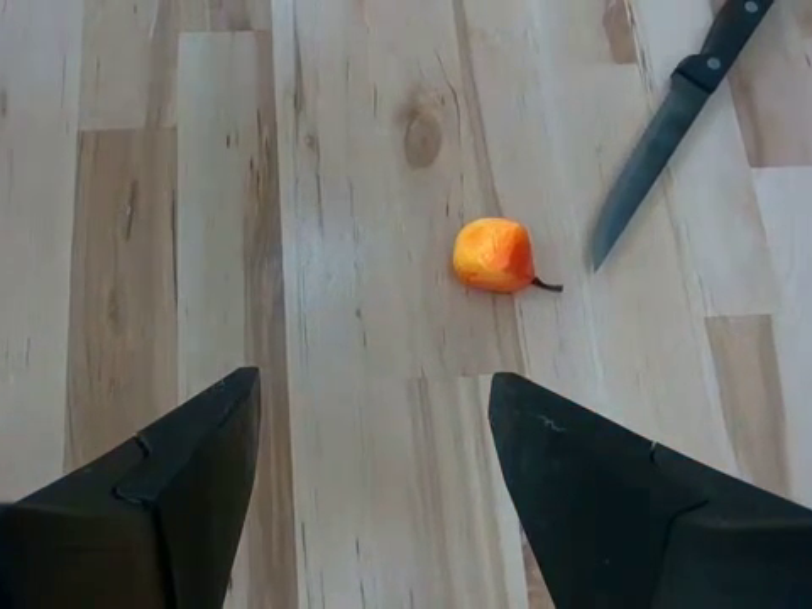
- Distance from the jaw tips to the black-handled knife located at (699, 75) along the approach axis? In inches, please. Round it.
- Approximately 7 in.
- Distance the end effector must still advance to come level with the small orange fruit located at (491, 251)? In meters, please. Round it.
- Estimated 0.11 m.
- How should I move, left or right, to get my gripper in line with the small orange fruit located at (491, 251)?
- The answer is right.
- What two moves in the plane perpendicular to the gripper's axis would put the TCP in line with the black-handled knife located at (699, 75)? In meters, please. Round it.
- Shift 0.16 m to the right and 0.07 m up.
